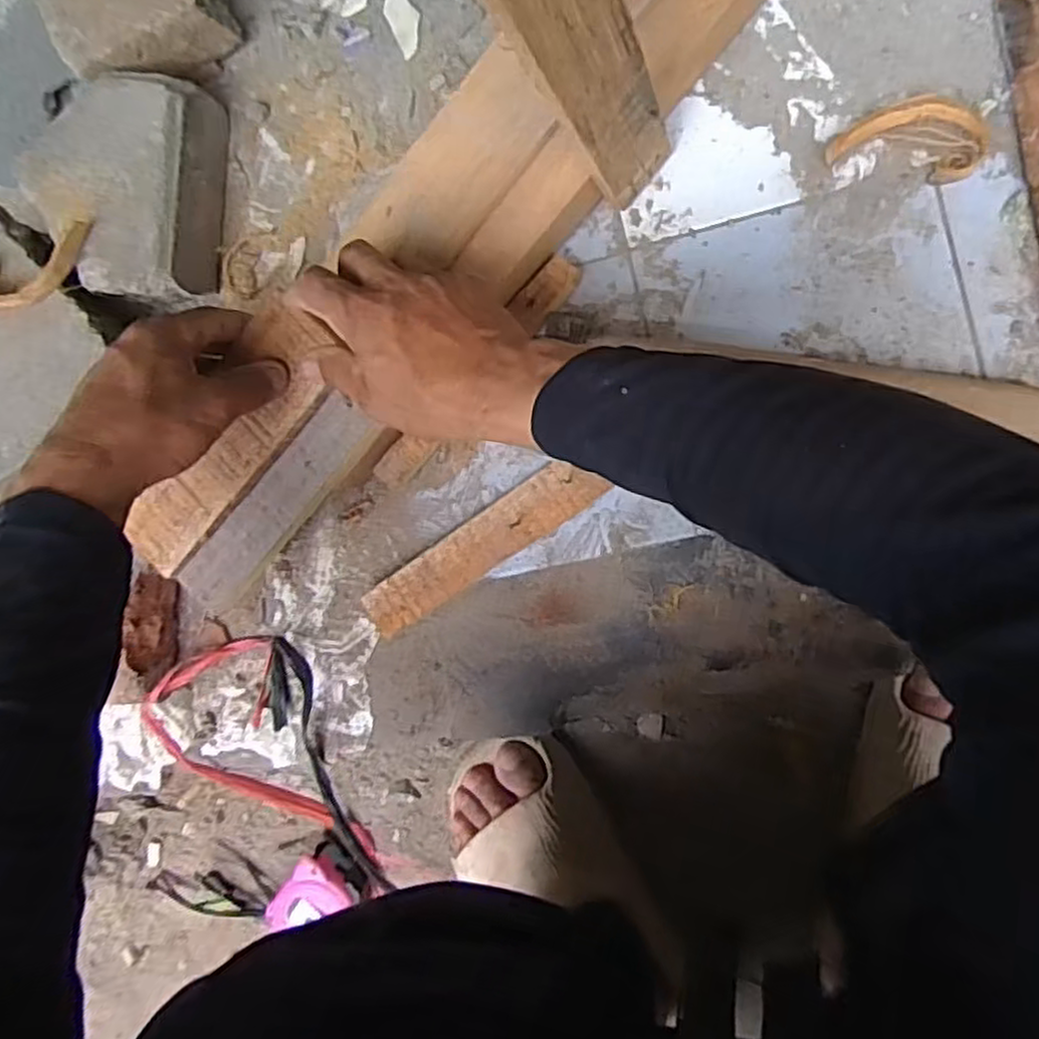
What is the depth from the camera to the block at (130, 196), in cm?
52.7
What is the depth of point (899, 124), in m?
0.449
